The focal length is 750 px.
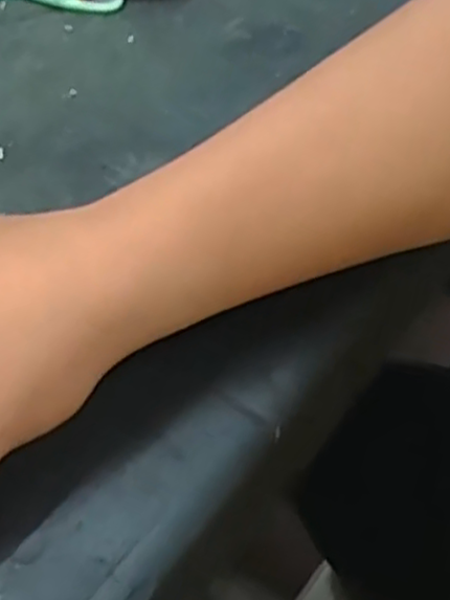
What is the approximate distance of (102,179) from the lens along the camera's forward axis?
0.371m

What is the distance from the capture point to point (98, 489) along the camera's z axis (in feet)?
0.936

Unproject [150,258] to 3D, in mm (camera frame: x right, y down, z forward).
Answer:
(-27, -16, 276)

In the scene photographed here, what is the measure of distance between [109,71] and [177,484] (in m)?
0.239

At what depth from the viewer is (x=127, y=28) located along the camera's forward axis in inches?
17.18

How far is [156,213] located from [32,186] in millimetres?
118

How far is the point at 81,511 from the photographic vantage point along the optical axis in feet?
0.925

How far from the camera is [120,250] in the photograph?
0.273 m

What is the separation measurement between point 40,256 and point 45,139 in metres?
0.137

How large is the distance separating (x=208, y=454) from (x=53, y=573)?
6.7cm

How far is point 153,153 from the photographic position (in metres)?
0.377

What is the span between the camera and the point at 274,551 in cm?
96.4

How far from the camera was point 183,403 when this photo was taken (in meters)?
0.300

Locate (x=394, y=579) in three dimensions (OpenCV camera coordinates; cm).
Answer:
(12.0, 19.6, 53.1)

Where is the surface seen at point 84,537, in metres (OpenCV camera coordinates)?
(-0.049, 0.084, 0.277)

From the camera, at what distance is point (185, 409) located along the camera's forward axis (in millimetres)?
300
